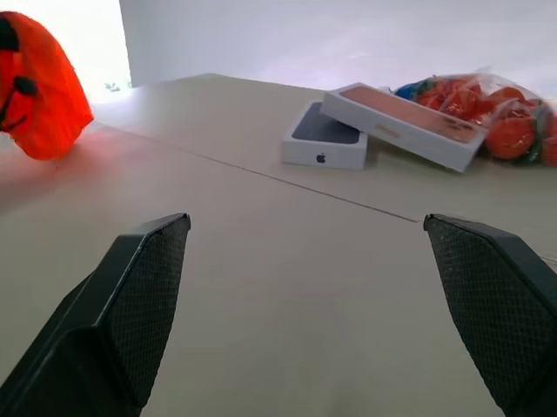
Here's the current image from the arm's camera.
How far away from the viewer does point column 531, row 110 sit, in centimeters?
approx. 37 cm

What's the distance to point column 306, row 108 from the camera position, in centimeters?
approx. 49 cm

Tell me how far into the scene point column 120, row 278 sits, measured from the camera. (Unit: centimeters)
approx. 6 cm

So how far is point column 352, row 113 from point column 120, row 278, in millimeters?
approx. 377 mm

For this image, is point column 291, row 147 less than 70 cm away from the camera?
yep

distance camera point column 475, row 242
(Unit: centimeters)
approx. 8 cm

